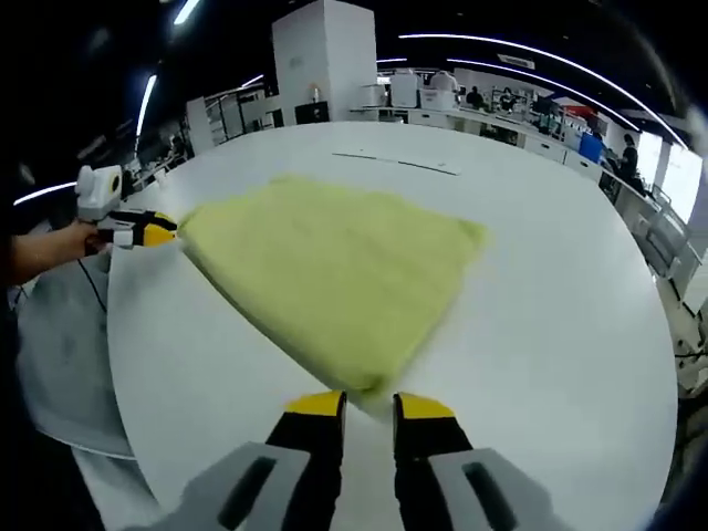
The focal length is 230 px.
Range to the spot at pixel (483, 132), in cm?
330.2
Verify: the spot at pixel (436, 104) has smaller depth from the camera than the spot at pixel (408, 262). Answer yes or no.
No
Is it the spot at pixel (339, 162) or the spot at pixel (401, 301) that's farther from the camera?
spot at pixel (339, 162)
